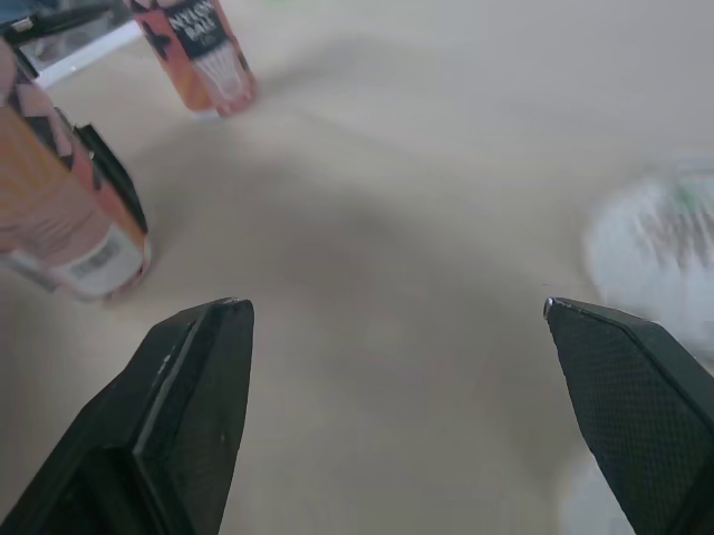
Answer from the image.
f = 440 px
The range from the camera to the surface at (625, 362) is 71 millimetres.
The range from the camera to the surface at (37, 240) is 207 millimetres.
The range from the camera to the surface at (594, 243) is 193 millimetres.
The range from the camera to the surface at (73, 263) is 227 millimetres.
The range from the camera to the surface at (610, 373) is 76 millimetres.
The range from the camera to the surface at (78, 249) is 224 millimetres.
